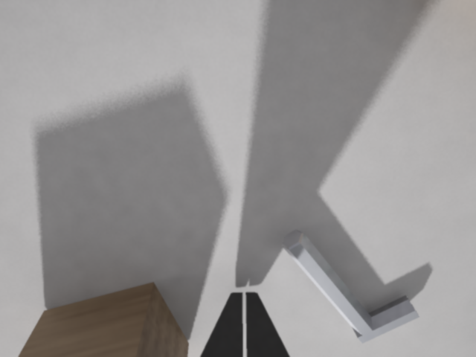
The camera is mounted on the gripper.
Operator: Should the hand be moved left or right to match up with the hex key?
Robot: Right.
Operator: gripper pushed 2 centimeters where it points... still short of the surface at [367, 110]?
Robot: No.
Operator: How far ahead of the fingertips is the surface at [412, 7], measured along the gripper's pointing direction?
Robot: 1.1 centimeters.
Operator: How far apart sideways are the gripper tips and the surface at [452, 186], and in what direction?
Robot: Right 6.9 centimeters.
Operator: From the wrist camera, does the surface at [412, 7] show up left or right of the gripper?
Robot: Right.
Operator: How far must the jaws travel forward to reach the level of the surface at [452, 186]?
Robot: 0.9 centimeters.
